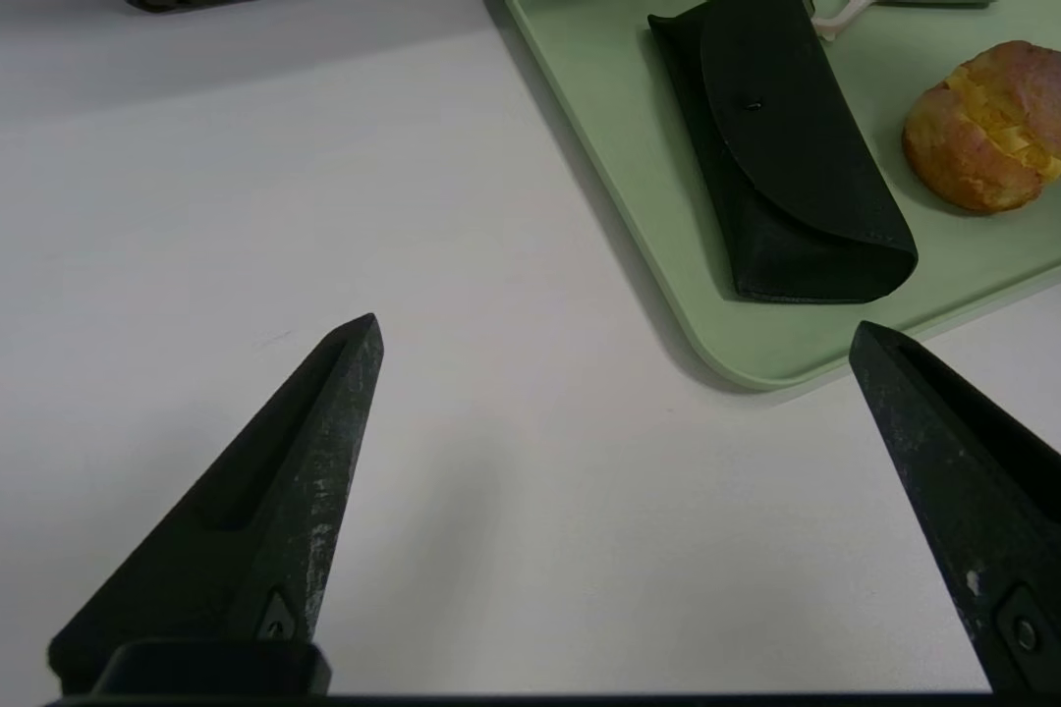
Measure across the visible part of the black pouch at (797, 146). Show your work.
Actual size: about 6.7 cm
Edge pixels: (702, 177), (857, 127)
Size in pixels = sqrt((857 - 702)^2 + (177 - 127)^2) = 163 px
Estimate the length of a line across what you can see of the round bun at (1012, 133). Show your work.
Actual size: about 7.0 cm
Edge pixels: (958, 64), (1052, 183)
Size in pixels = sqrt((1052 - 958)^2 + (183 - 64)^2) = 152 px
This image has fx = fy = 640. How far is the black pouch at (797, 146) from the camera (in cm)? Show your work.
Depth = focal length * actual size / size in pixels = 640 * 6.7 / 163 = 26.3 cm
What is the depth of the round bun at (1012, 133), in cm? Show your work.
Depth = focal length * actual size / size in pixels = 640 * 7.0 / 152 = 29.5 cm
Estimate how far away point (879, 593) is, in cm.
23.3
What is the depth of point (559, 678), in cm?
20.6
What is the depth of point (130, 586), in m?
0.066
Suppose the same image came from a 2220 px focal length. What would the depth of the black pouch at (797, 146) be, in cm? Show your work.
Depth = focal length * actual size / size in pixels = 2220 * 6.7 / 163 = 91.3 cm
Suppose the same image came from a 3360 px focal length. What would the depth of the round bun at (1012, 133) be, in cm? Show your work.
Depth = focal length * actual size / size in pixels = 3360 * 7.0 / 152 = 154.7 cm
